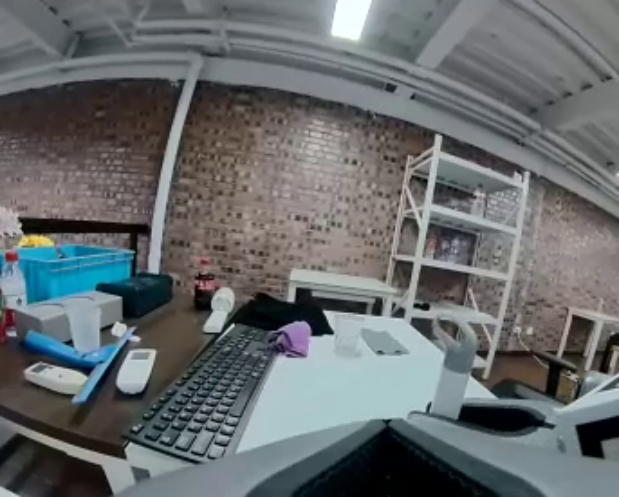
The camera sees pixel (309,199) at a depth of eight feet.
Pixel (480,281) is at a depth of eight feet.
The distance from the camera to pixel (360,168) is eight feet.
From the lens, pixel (408,96) is about eight feet away.
The depth of pixel (231,94) is eight feet.
Seen from the camera, pixel (489,80) lies at a depth of seven feet.
